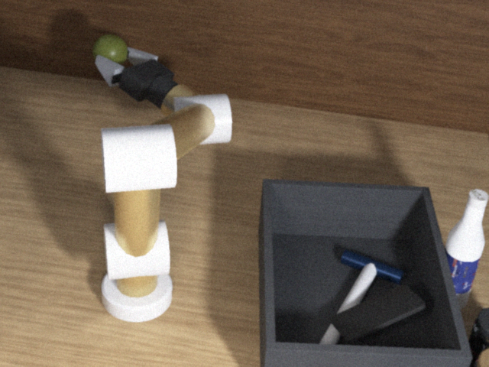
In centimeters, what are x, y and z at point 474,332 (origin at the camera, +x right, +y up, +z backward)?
(36.1, -23.4, -140.9)

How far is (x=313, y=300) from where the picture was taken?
60.57 inches

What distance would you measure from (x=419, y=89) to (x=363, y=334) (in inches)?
27.90

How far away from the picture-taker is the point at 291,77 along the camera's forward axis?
1.97 meters

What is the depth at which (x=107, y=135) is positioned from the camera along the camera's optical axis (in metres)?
1.23

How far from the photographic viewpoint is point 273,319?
133.8cm

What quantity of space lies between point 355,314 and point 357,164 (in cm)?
47.5

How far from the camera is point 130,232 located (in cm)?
135.7

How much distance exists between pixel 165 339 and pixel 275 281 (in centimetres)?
23.0

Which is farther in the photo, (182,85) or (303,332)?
(182,85)

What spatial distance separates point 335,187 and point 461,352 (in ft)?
1.34

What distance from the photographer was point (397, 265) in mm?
1620

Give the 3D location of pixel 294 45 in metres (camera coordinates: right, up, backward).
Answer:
(0.107, 0.296, -1.923)

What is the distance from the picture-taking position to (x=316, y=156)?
1.87 meters

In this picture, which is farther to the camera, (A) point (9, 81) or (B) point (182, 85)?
(A) point (9, 81)

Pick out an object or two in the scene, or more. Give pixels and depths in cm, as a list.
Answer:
- hammer (361, 284): 153.9 cm

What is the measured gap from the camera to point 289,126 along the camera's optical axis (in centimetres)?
195.5

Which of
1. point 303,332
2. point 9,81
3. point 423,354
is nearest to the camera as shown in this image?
point 423,354
